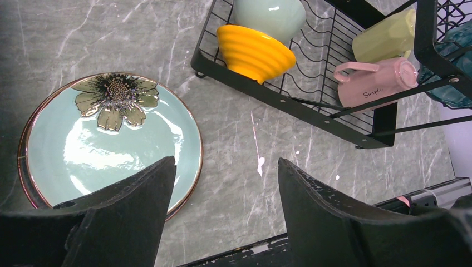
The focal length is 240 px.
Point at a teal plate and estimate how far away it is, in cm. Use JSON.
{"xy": [99, 133], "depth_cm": 30.5}
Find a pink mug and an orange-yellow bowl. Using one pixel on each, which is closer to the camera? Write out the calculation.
Pink mug: at (379, 80), depth ~ 40.6 cm
Orange-yellow bowl: at (257, 57), depth ~ 32.0 cm
Depths: 32.0 < 40.6
Answer: orange-yellow bowl
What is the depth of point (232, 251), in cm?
37.4
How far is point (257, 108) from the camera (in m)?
0.43
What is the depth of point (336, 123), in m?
0.42
